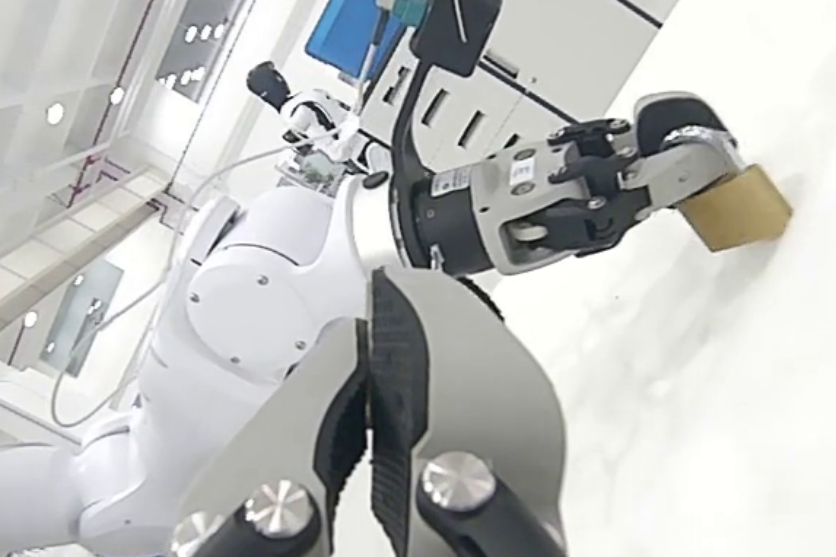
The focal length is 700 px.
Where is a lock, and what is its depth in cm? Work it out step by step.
Pixel: (740, 209)
Edge pixels: (720, 182), (753, 244)
Size in pixels = sqrt((753 - 720)**2 + (244 - 182)**2) = 70 px
Physical size ~ 3.0 cm
Distance from the camera = focal length * physical size / size in pixels = 700 * 3.0 / 70 = 30.0 cm
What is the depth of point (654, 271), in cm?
37.3
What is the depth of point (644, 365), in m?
0.336
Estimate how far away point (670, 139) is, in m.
0.313
